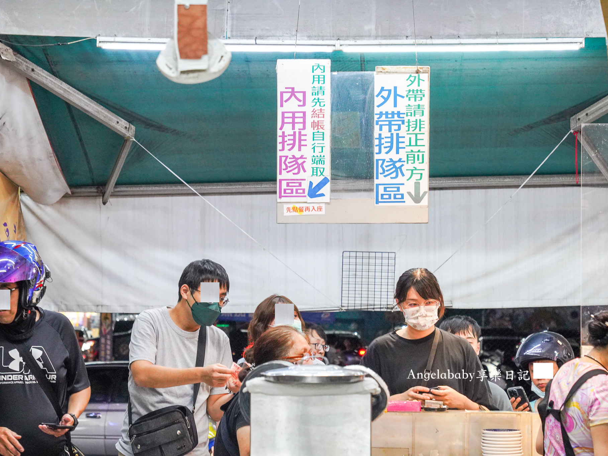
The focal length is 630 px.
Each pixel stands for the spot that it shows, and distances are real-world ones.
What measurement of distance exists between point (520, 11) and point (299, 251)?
2.56m

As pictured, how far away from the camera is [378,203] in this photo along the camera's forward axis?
144 inches

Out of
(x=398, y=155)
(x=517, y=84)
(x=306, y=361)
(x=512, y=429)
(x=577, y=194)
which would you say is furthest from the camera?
(x=577, y=194)

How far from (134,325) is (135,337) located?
0.09 meters

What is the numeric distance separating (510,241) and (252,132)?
2408mm

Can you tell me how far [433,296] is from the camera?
3302mm

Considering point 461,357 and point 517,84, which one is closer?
point 461,357

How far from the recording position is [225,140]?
16.1 ft

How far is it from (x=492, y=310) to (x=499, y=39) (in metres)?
4.25

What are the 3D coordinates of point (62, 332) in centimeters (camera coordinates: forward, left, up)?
(300, 117, -51)

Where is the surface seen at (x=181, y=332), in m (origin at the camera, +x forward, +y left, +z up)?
(3.34, 0.66, -0.56)

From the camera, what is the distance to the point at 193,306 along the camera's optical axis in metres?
3.30

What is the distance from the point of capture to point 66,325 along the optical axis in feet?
9.96

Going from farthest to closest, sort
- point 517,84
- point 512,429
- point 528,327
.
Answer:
point 528,327
point 517,84
point 512,429

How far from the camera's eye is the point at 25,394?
9.27 feet

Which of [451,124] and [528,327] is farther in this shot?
[528,327]

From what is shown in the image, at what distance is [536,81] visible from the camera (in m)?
4.41

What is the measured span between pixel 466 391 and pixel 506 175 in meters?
2.66

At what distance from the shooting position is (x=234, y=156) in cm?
507

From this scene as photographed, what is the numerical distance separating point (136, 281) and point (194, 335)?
221 centimetres

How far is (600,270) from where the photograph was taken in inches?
121

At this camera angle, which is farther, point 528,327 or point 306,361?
point 528,327

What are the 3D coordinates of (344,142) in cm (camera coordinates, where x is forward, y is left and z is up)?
(374, -24, 51)
